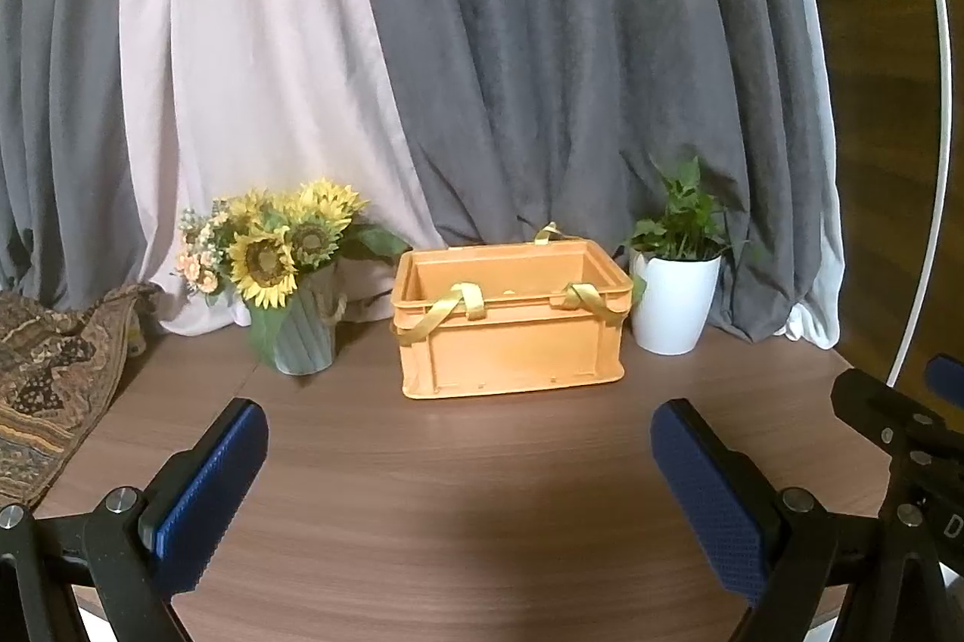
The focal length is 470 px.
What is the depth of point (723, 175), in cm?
61.2
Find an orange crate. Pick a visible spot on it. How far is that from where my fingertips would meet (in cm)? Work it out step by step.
Where the fingertips would meet: at (459, 390), depth ≈ 13.1 cm
Orange crate: at (550, 306), depth ≈ 53.9 cm
Ahead = object depth - fingertip depth = 53.9 - 13.1 = 40.8 cm
Right of the fingertips ≈ 10.7 cm
Down from the fingertips ≈ 0.9 cm
Total distance = sqrt(ahead^2 + right^2 + down^2) = sqrt(40.8^2 + 10.7^2 + 0.9^2) = 42.2 cm
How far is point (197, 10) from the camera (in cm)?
56.4
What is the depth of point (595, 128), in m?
0.625
